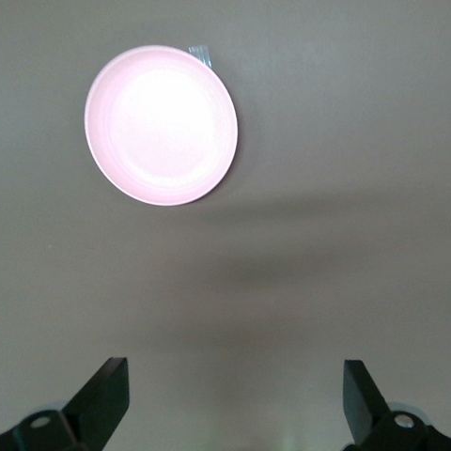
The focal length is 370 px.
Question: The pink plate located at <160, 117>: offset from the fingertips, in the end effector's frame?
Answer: Left: 12.2 centimeters, then up: 18.1 centimeters, then forward: 33.0 centimeters

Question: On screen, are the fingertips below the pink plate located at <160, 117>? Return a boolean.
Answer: True

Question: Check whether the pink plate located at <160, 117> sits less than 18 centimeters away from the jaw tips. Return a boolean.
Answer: False

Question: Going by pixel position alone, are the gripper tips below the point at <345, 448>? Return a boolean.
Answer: False

